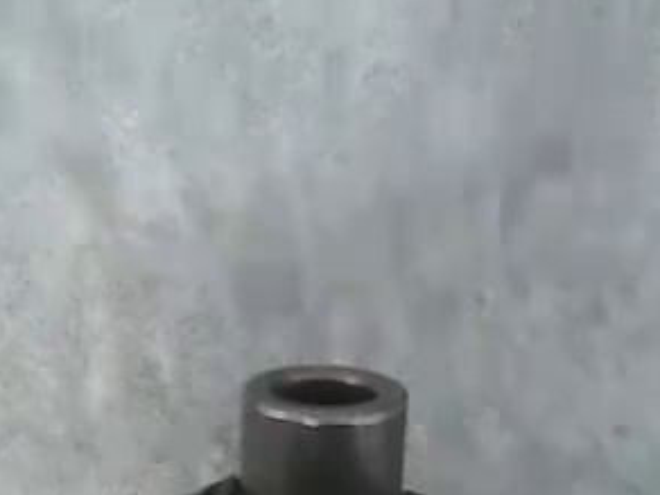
### camera to the sleeve located at (324, 478) distance pls
(in millimeters) No need to be exact. Just the number.
112

### Estimate how far pixel (493, 105) lies from the sleeve located at (324, 478) in the physical scene. (in millimeters) No need to be exact. Just the number.
63

### How far is pixel (292, 281) from me, looking through this camera? (in millimeters) No need to be exact. Just the number.
146

### Identify the one closer to the camera: pixel (109, 401) or pixel (324, 480).
pixel (324, 480)

### How far do you reckon pixel (292, 281) is from pixel (211, 134)? (in millimeters) No need to be exact. Just the number.
24

